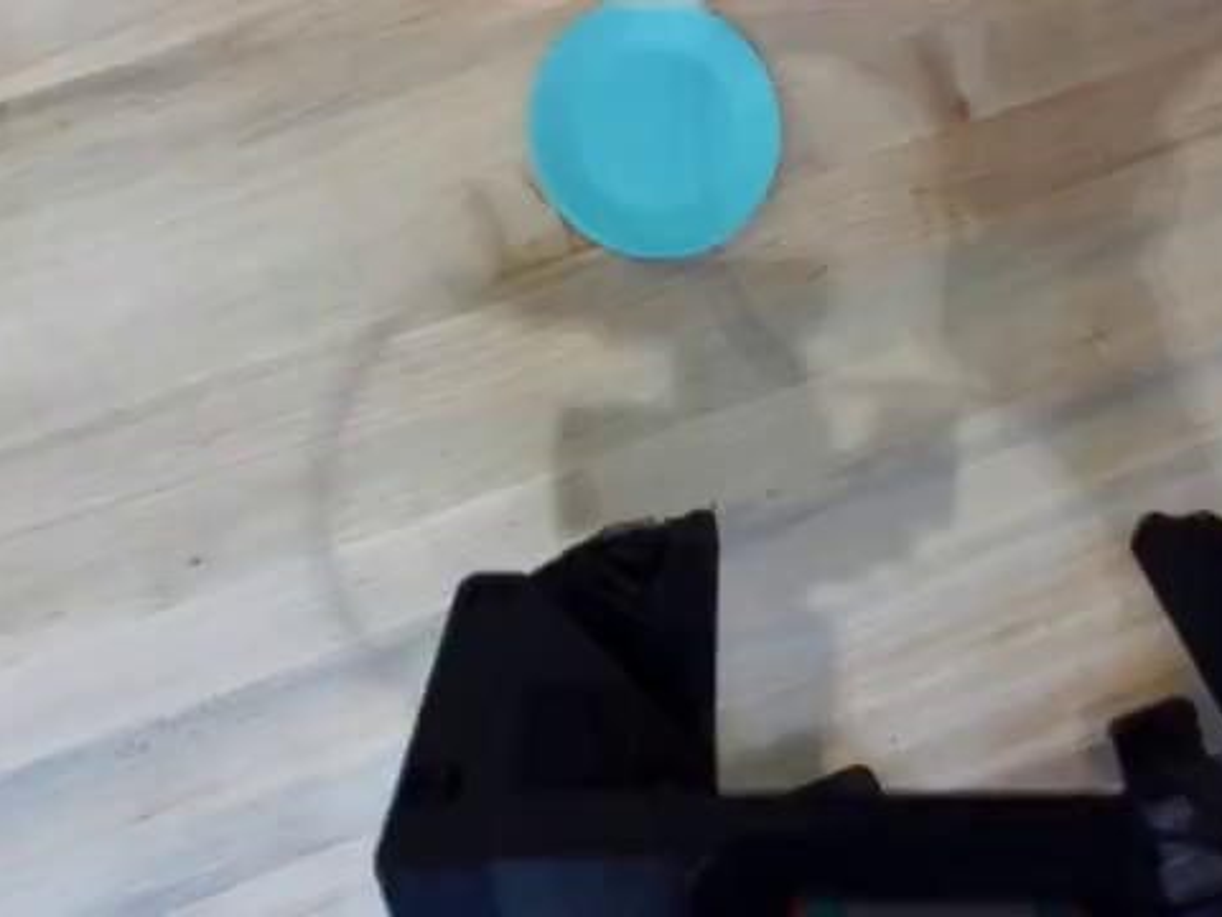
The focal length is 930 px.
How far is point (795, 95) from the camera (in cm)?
43.8
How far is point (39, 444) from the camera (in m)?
0.417
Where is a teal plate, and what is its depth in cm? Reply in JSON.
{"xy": [653, 128], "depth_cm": 42.8}
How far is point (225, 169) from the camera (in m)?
0.413
